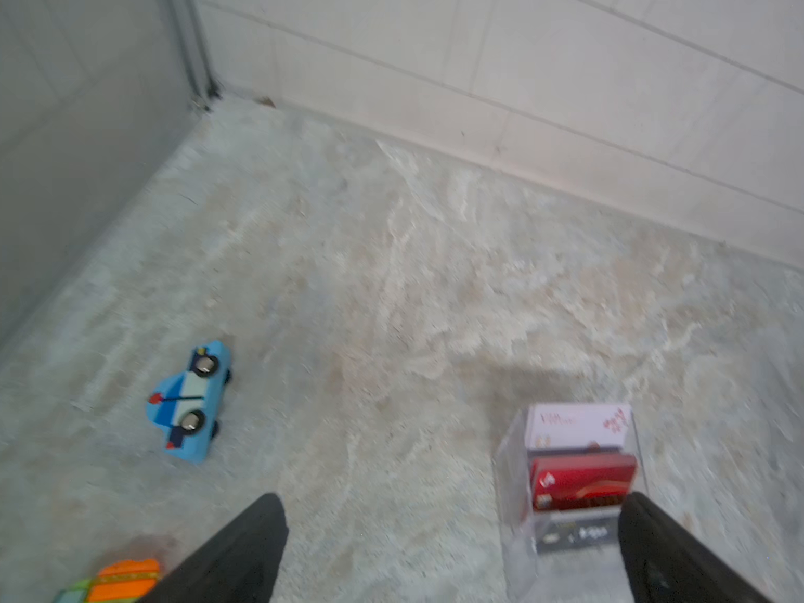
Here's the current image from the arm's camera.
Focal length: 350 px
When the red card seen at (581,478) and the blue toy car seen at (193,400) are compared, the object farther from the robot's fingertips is the blue toy car.
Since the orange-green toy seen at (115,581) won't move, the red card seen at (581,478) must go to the left in the image to meet it.
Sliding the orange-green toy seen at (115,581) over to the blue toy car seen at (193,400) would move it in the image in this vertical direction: up.
